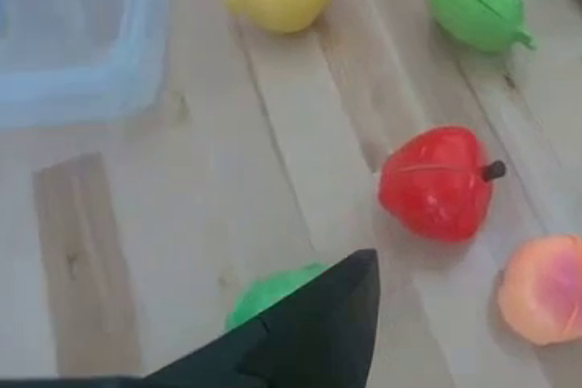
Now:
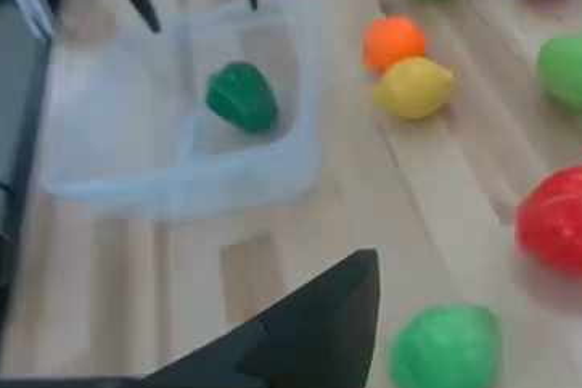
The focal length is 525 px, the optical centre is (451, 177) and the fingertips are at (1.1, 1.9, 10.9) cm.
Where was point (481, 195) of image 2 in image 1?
[350, 133]
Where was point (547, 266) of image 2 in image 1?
[407, 227]
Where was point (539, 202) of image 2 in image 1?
[405, 164]
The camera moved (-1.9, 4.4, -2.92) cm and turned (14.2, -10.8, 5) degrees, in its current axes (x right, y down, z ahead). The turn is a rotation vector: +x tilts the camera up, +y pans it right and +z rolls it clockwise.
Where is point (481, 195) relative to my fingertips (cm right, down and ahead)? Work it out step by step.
Same point in image 1: (350, 133)
Lens distortion: small
Without the rotation = (350, 133) rotated by (-14.2, 10.8, -5) degrees = (452, 268)
Shift in y = 268 - 195 = 73 px
Pixels from centre = 268 - 177 = 91 px
Depth = (focal length * move down - pixels from centre * move ahead) / shift = (525 * 4.4 - 91 * (-2.92)) / 73 = (2310 - (-265.72)) / 73 = 2575.72 / 73 = 35.3 cm
Right of the camera = (x - centre x) * depth / focal length = (481 - 451) * 35.3 / 525 = 2.0 cm
Down from the camera = (y - centre y) * depth / focal length = (195 - 177) * 35.3 / 525 = 1.2 cm
From the fingertips = (right, down, depth) - fingertips = (2.0, 1.2, 35.3) - (1.1, 1.9, 10.9) = (0.9, -0.7, 24.4) cm
Between the fingers? no
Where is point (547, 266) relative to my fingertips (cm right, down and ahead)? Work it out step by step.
Same point in image 1: (407, 227)
Lens distortion: small
Without the rotation = (407, 227) rotated by (-14.2, 10.8, -5) degrees = (518, 364)
Shift in y = 364 - 266 = 98 px
Pixels from centre = 364 - 177 = 187 px
Depth = (focal length * move down - pixels from centre * move ahead) / shift = (525 * 4.4 - 187 * (-2.92)) / 98 = (2310 - (-546.04)) / 98 = 2856.04 / 98 = 29.1 cm
Right of the camera = (x - centre x) * depth / focal length = (547 - 451) * 29.1 / 525 = 5.3 cm
Down from the camera = (y - centre y) * depth / focal length = (266 - 177) * 29.1 / 525 = 4.9 cm
From the fingertips = (right, down, depth) - fingertips = (5.3, 4.9, 29.1) - (1.1, 1.9, 10.9) = (4.2, 3.0, 18.2) cm
Between the fingers? no
